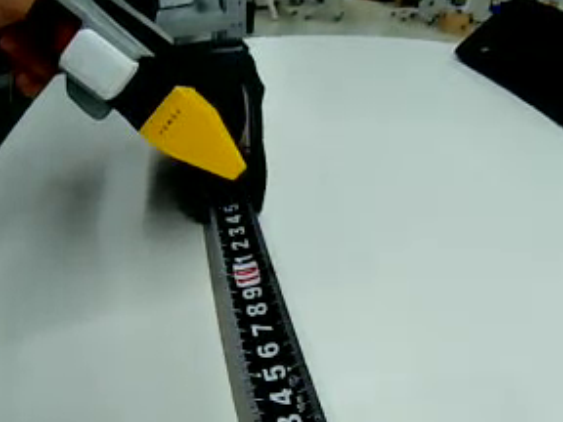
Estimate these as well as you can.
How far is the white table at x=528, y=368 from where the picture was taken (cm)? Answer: 14.8 centimeters
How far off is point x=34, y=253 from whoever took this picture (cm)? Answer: 21.2 centimeters
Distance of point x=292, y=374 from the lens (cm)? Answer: 13.0 centimeters
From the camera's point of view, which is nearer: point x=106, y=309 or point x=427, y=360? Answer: point x=427, y=360
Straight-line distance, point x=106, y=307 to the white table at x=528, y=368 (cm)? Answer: 19.5 centimeters
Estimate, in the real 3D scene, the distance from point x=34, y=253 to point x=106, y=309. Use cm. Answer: 7.5 centimeters
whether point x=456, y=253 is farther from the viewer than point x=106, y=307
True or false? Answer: true
